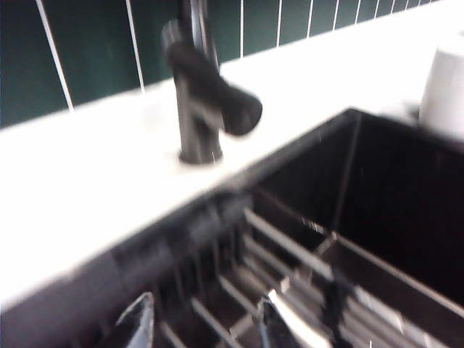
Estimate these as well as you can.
the mug located at x=443, y=86 camera distance - 0.40 m
forward reach from the gripper tips to the slatted rack located at x=290, y=275 - 0.14 m
tool tip to the faucet stem located at x=196, y=109 - 0.23 m
the slatted rack located at x=290, y=275 horizontal offset from tool tip - right 0.05 m
the mug located at x=443, y=86 left-right offset relative to the gripper - right 0.25 m
